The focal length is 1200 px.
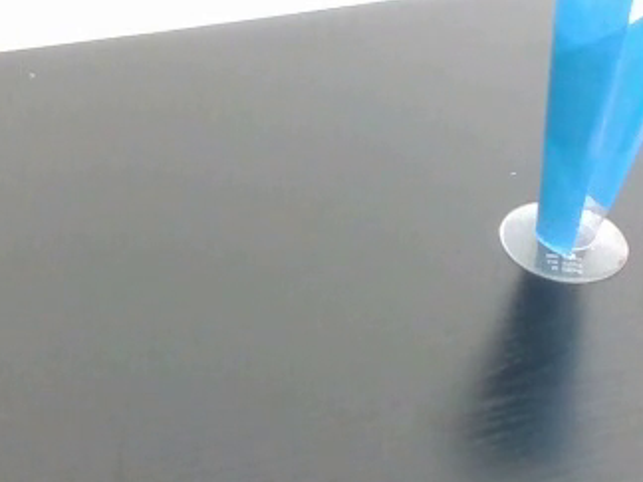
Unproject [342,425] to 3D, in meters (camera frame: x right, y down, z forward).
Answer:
(0.007, 0.064, 0.411)

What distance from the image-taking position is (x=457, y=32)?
26.44 inches

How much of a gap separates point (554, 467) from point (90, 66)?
325 mm

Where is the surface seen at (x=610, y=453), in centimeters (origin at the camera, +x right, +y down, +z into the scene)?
(9.9, 7.3, 41.1)

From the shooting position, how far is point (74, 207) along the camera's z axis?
507 millimetres

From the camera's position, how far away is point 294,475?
1.281ft

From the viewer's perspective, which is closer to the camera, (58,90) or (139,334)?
(139,334)

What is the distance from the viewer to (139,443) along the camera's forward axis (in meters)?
0.40

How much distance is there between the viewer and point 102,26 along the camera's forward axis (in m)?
0.65

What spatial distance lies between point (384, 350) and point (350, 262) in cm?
5.5

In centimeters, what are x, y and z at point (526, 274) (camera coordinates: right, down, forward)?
(8.4, 1.4, 49.2)

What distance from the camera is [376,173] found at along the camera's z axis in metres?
0.55

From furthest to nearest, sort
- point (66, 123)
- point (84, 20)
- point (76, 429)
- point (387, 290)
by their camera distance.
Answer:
point (84, 20) → point (66, 123) → point (387, 290) → point (76, 429)

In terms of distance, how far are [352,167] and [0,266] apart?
0.541 feet

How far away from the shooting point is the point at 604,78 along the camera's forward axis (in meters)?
0.42

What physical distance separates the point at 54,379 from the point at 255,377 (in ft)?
0.23

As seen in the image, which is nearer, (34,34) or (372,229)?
(372,229)

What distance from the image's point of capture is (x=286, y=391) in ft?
1.39

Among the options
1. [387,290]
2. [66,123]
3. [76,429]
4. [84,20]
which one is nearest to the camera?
[76,429]

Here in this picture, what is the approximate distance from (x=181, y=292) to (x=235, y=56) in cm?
19.9

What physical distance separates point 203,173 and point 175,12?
0.16 metres

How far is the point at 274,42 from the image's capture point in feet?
2.12

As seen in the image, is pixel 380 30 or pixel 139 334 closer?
pixel 139 334
